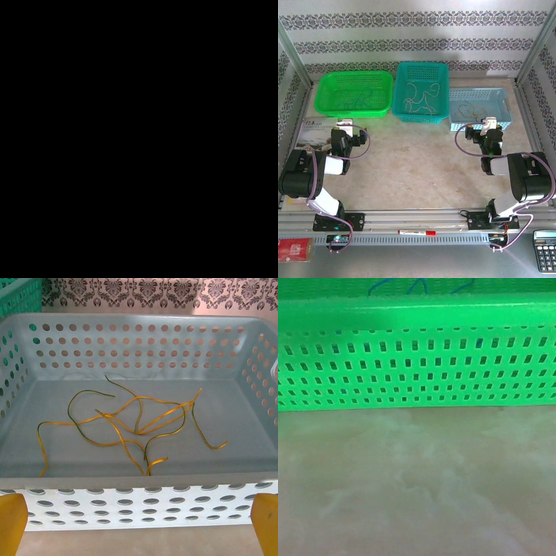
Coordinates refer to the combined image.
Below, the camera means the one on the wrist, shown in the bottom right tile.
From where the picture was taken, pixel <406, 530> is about 166 mm away.
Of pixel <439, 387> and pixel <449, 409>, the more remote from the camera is pixel <449, 409>.
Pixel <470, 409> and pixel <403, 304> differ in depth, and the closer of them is pixel <403, 304>.
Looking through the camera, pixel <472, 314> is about 119 mm away.
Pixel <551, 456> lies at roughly 191 mm from the camera.
